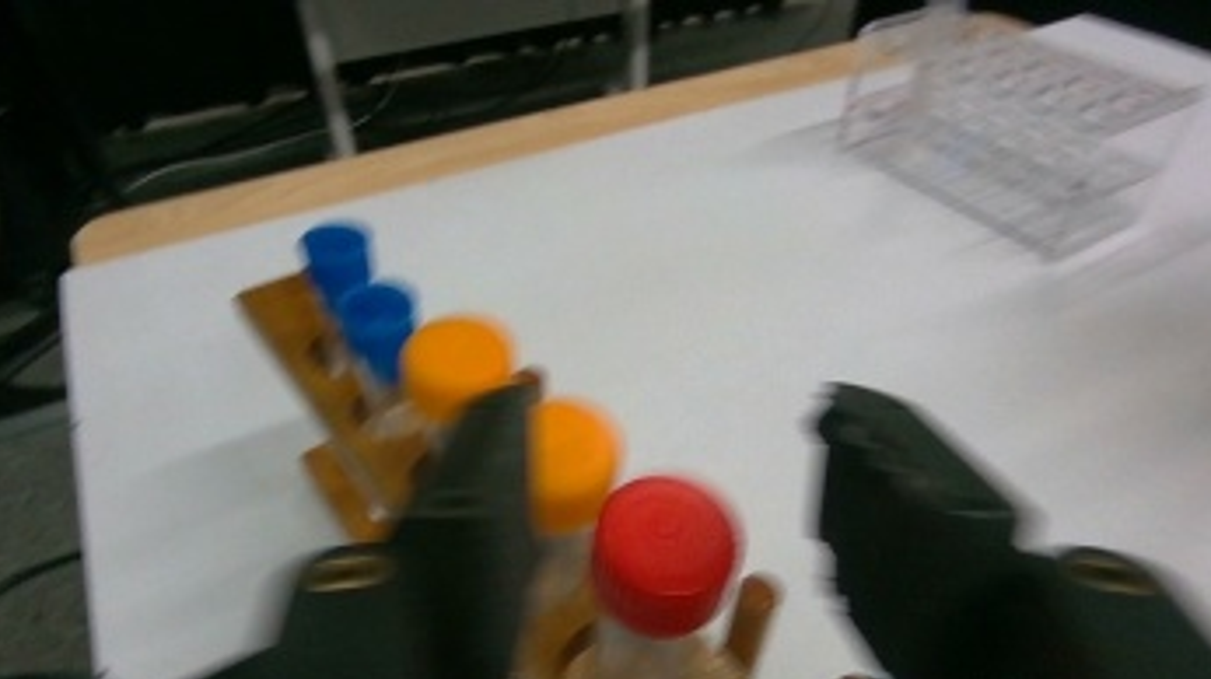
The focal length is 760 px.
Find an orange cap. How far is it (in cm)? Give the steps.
Position in the image: (456, 351)
Edges: (406, 395), (503, 326)
Apparent span = sqrt((503 - 406)^2 + (395 - 326)^2) = 119 px
Actual span: about 2.3 cm
Depth = focal length * actual span / apparent span = 760 * 2.3 / 119 = 14.7 cm
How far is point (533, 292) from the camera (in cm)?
37.4
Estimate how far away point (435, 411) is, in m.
0.142
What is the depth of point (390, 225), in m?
0.419
